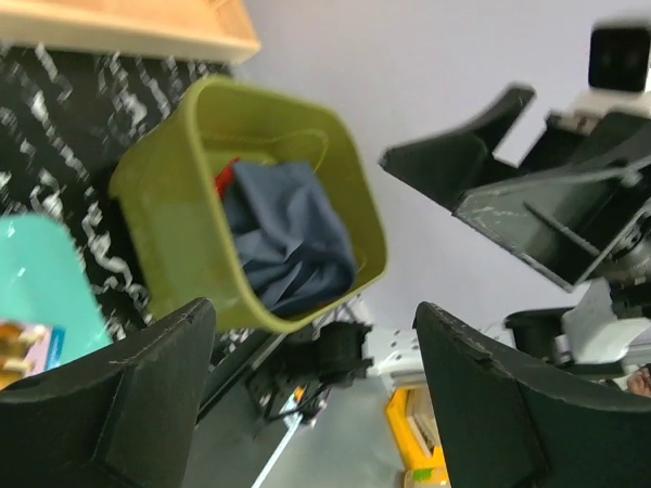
Q: How far is the point at [327, 306] from where the picture was taken? Measure in inches. A rough figure will do.
A: I'd estimate 20 inches.
Q: What's the distance to the point at [66, 231] from the camera position? Measure in inches. A rough figure will do.
A: 17 inches, roughly.
Q: What's the depth to the point at [424, 447]? Measure in inches. A rough figure will do.
A: 37 inches from the camera.
Q: distance from camera to the point at [250, 103]? Measure in inches. A rough figure will do.
A: Its depth is about 20 inches.
Q: Let me know the depth of the point at [188, 135]. Measure in inches. A rough figure will do.
A: 15 inches or so.
Q: Please tell me the depth of the point at [200, 188] as seen from the camera. Measure in inches. A rough figure will do.
A: The point at [200, 188] sits about 15 inches away.
Q: Give the depth of the point at [383, 89] relative to the camera. Measure in inches. A rough figure will do.
A: Roughly 30 inches from the viewpoint.
Q: Straight-line distance, the point at [327, 306] to the point at [200, 188]? Measure in inches. A rough figure will do.
A: Best guess: 8 inches.
